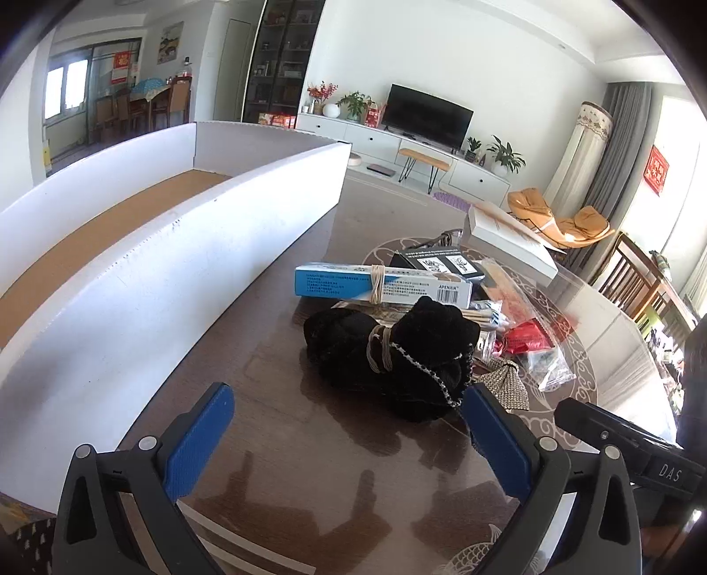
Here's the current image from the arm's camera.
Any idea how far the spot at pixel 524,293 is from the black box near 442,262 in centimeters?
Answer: 19.2
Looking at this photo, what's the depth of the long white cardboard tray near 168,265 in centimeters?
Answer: 12.5
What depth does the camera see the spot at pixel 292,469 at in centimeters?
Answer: 13.9
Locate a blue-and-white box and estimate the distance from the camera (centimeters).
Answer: 379,285, 20.8 cm
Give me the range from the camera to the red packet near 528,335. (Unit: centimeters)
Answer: 22.3
